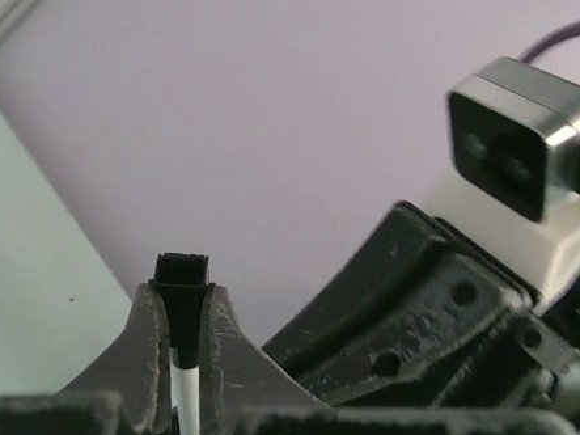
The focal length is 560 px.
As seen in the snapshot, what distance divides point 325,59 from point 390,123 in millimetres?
127

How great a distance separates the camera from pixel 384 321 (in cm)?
19.3

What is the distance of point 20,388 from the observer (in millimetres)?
495

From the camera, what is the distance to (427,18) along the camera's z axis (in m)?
0.79

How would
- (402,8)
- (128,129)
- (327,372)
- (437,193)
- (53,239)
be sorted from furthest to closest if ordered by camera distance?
1. (128,129)
2. (402,8)
3. (53,239)
4. (437,193)
5. (327,372)

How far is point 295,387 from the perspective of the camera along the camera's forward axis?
0.08 m

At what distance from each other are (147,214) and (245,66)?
264 mm

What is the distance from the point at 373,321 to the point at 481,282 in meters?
0.04

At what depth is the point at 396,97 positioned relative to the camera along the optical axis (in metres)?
0.79

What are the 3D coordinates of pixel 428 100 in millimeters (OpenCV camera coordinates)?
(179, -155, 788)

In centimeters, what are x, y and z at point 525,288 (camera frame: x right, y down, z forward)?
(7.3, 2.3, 19.1)

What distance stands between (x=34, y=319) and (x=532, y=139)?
21.53 inches

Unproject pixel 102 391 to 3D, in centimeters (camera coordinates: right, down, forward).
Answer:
(-2.6, 2.4, 7.5)

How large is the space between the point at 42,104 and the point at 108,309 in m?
0.37

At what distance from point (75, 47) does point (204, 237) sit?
36.5 cm

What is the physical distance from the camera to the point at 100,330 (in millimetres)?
677

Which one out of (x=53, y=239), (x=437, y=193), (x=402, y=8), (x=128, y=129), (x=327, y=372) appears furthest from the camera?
(x=128, y=129)

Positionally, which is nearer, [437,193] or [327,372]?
[327,372]

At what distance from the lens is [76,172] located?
2.812 ft

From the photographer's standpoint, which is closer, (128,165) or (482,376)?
(482,376)

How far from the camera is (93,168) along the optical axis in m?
0.85

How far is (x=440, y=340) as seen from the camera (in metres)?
0.18

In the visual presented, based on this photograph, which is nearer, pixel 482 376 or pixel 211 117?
pixel 482 376
